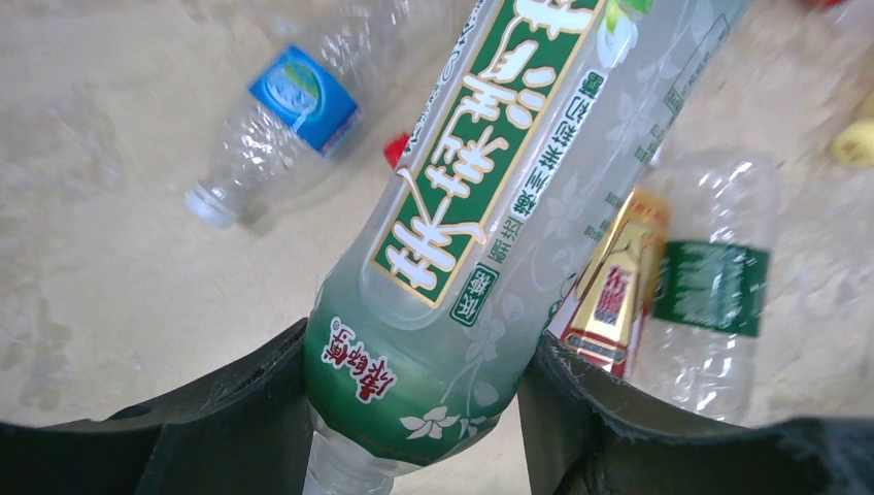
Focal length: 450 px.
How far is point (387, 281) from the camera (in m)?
0.101
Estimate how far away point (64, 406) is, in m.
0.297
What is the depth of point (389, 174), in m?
0.319
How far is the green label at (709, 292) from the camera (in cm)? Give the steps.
True size ≈ 5.2 cm
Opposite edges: (704, 327), (718, 243)
Apparent size = √((718 − 704)² + (327 − 243)²) = 85 px
Depth = focal length × true size ÷ apparent size = 450 × 5.2 ÷ 85 = 27.5 cm
